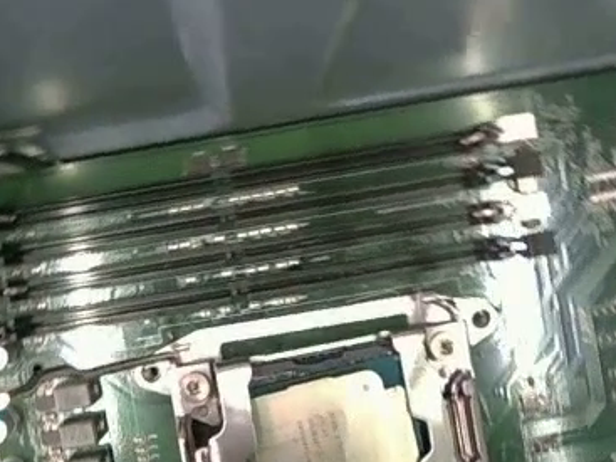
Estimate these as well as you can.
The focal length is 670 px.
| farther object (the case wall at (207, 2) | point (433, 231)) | point (433, 231) |
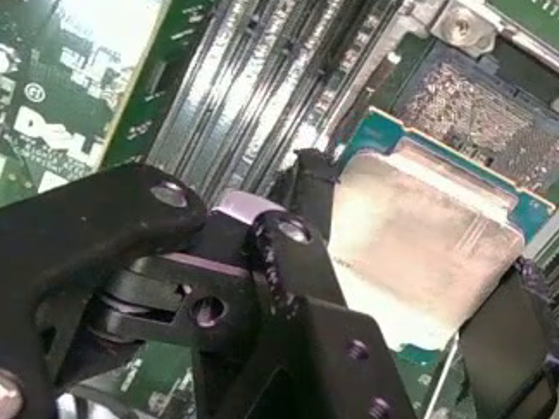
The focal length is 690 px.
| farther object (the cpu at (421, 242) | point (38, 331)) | the cpu at (421, 242) |
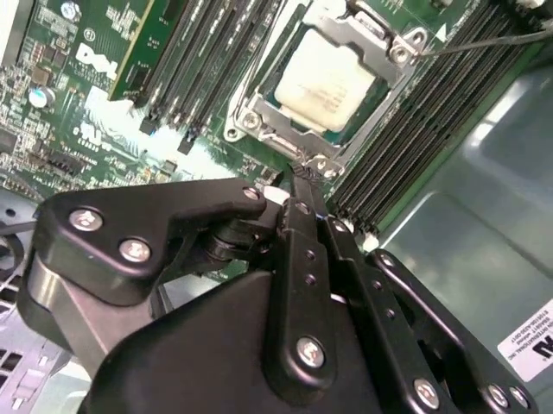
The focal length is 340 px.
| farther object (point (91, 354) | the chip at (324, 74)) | the chip at (324, 74) |
